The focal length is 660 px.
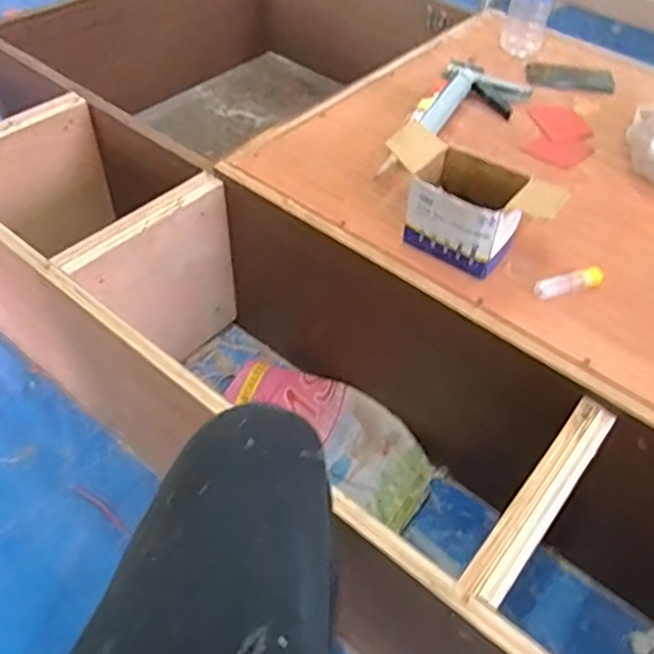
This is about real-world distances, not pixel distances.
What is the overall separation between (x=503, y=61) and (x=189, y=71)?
0.826 meters

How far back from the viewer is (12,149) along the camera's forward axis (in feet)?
3.370

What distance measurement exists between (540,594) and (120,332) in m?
0.644

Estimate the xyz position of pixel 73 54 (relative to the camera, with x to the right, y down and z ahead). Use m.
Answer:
(-0.546, -0.586, 1.409)

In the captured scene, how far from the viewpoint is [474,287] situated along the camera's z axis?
0.810 m

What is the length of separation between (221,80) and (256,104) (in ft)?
0.472

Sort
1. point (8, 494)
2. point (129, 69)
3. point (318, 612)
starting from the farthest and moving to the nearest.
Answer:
1. point (129, 69)
2. point (8, 494)
3. point (318, 612)

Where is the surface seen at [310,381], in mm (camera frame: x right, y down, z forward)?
(-26, 86, 1061)

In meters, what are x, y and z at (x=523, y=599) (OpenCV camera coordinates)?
(0.262, 0.362, 0.888)

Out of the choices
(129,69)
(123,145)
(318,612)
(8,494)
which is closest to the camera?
(318,612)

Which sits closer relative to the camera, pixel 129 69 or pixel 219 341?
pixel 219 341

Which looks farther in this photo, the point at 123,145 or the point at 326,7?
the point at 326,7

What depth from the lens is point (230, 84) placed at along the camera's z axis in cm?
168.4

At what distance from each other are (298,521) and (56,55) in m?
1.271

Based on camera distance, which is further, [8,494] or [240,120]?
[240,120]

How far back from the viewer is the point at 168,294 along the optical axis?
1005mm

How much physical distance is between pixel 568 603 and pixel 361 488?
31.8cm

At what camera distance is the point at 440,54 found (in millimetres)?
1181

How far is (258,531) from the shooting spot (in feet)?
1.554

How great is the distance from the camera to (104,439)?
3.438ft

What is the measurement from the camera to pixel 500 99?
104.7 centimetres

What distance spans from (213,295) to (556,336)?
0.569 meters

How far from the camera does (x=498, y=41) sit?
1209 mm
